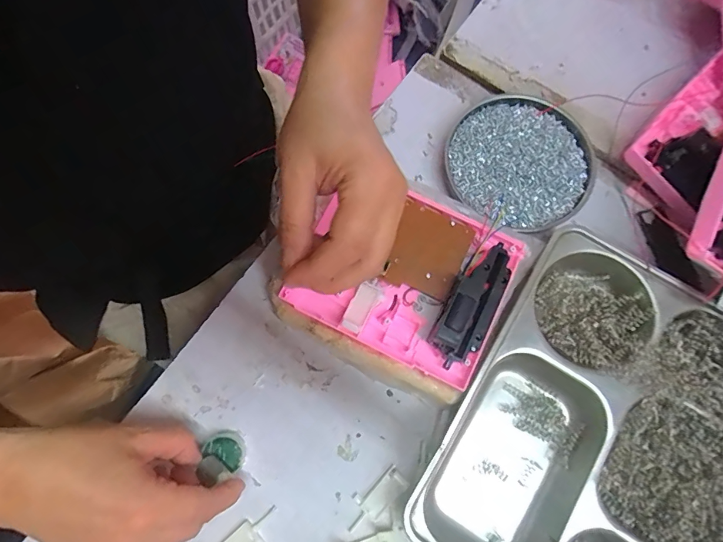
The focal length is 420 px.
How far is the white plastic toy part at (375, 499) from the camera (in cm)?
33.1
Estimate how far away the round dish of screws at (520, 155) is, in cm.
38.7
